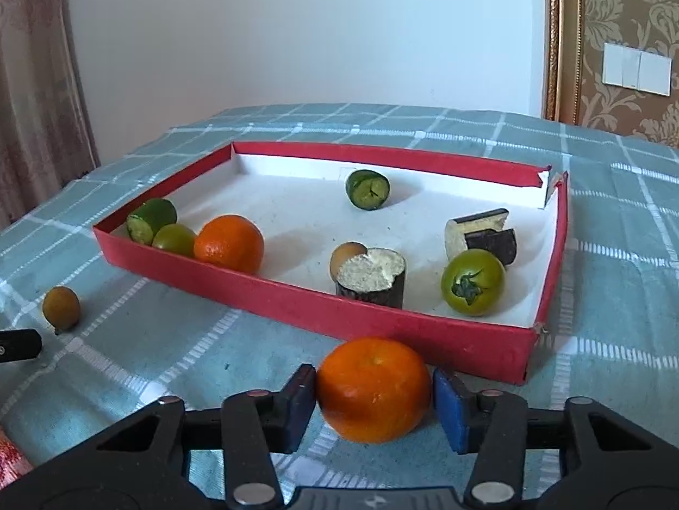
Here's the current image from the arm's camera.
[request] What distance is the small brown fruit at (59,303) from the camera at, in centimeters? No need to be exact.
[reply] Looks like 21 cm.
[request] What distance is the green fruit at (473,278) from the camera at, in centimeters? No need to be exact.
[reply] Looks like 19 cm.
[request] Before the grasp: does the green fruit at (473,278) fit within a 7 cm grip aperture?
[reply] yes
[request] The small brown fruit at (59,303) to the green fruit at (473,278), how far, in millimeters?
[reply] It comes to 253 mm.
